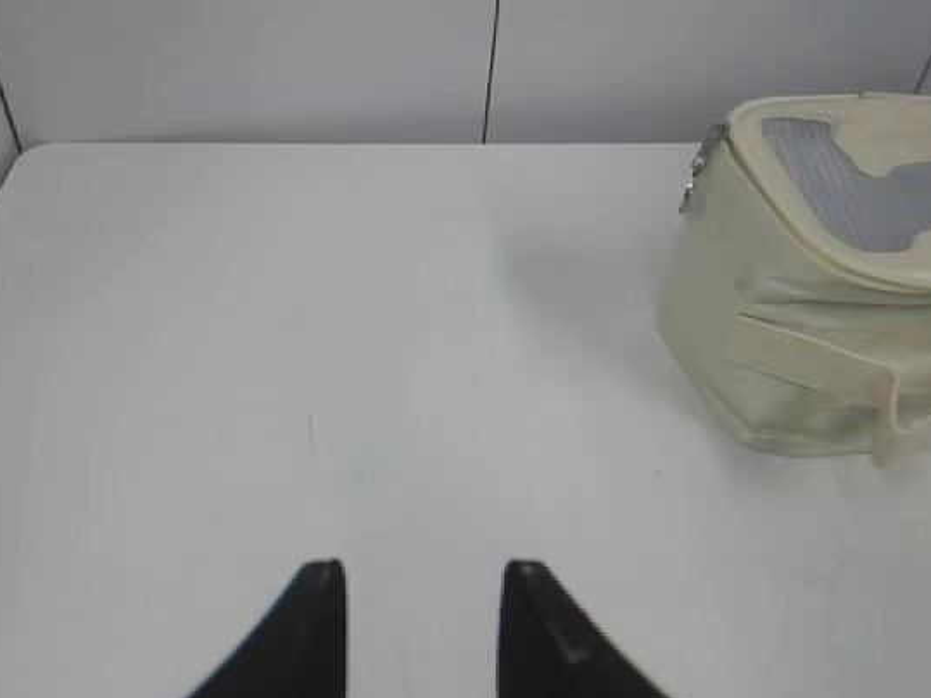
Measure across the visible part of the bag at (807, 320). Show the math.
Physical size: about 15.4 cm
Endpoints: (807, 97), (807, 455)
Size in pixels = 455 - 97 = 358 px
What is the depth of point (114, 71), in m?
0.550
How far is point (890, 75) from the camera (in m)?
0.604
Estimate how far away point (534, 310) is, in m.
0.453
